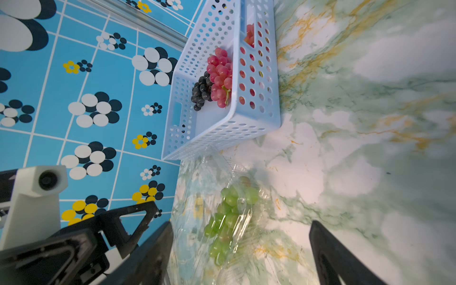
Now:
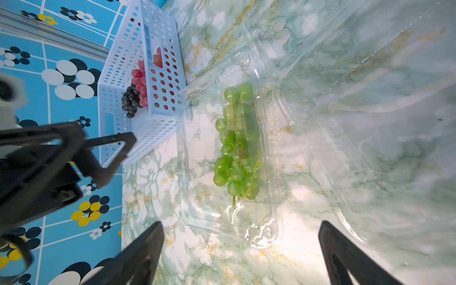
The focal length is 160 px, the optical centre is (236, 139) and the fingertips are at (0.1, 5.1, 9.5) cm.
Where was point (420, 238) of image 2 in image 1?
out of view
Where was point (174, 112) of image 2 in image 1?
[262, 115]
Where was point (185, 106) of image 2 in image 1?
[275, 107]
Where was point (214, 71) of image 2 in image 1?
[342, 54]
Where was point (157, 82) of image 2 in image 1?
[245, 67]
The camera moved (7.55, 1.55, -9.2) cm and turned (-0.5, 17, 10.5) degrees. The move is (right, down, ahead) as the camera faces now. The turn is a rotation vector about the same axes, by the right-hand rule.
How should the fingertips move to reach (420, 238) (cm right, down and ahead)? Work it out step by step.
Same point in image 1: out of view, so can't triangulate
Depth ≈ 12.0 cm
Right of the camera ≈ 13.8 cm
Down from the camera ≈ 7.0 cm
Offset = (right, down, depth) - fingertips = (13.8, 7.0, 12.0) - (0.1, 5.1, 9.5) = (13.7, 1.9, 2.5) cm
Between the fingers? no
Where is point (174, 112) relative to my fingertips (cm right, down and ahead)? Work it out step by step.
Same point in image 1: (262, 115)
Lens distortion: small
Without the rotation = (262, 115) rotated by (0.5, -17, -10.5) degrees = (209, 114)
Shift in x = 209 - 174 = 35 px
Pixels from centre = 209 - 236 = -27 px
Depth = (focal length · move right - pixels from centre · move ahead) / shift = (160 · 7.55 - (-27) · (-9.2)) / 35 = (1208 - 248.4) / 35 = 959.6 / 35 = 27.4 cm
Right of the camera ≈ -10.7 cm
Down from the camera ≈ -4.3 cm
Offset = (right, down, depth) - fingertips = (-10.7, -4.3, 27.4) - (0.1, 5.1, 9.5) = (-10.8, -9.4, 17.9) cm
Between the fingers? no
